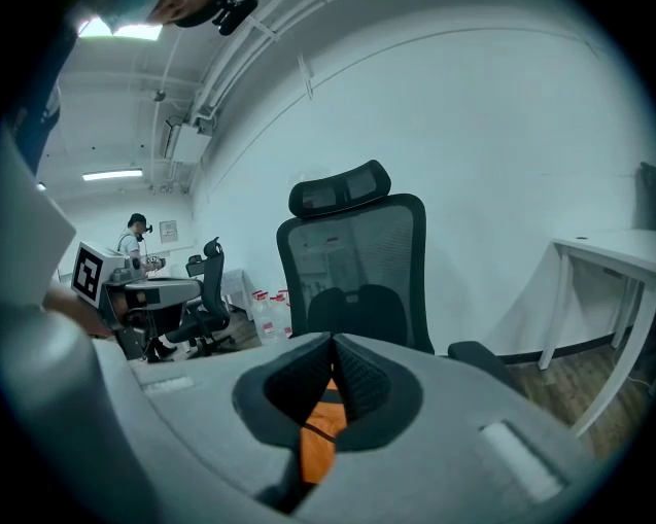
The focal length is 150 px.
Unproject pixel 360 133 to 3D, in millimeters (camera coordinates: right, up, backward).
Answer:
(205, 804, -787)

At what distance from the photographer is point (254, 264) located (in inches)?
68.70

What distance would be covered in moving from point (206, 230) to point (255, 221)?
2082 mm

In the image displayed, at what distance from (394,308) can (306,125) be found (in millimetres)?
1402

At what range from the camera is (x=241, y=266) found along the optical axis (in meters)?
1.977

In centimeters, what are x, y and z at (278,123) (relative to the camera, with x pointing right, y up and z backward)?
(-48.0, 132.8, -114.2)

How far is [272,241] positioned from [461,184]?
1.516 meters

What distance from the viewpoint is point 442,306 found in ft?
2.430

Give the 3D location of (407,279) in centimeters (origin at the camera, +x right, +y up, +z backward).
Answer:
(23.6, -5.3, -43.2)

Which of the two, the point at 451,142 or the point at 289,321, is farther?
the point at 289,321

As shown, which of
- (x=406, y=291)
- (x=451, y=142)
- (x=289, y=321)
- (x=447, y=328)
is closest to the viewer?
(x=406, y=291)

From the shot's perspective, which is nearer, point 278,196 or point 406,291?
point 406,291

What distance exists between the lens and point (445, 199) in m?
0.638

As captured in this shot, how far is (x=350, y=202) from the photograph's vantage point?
0.514 metres

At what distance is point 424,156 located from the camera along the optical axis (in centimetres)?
63.8

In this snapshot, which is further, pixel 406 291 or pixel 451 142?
pixel 451 142

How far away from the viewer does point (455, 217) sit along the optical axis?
628mm

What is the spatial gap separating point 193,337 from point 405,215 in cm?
162.4

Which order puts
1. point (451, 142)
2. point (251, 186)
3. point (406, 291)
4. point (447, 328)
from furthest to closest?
point (251, 186) → point (447, 328) → point (451, 142) → point (406, 291)

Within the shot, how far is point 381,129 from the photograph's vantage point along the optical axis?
71.5cm

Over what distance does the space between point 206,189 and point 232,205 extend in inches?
56.17

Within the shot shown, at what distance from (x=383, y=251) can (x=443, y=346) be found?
0.829 meters

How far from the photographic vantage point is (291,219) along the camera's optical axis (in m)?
0.590
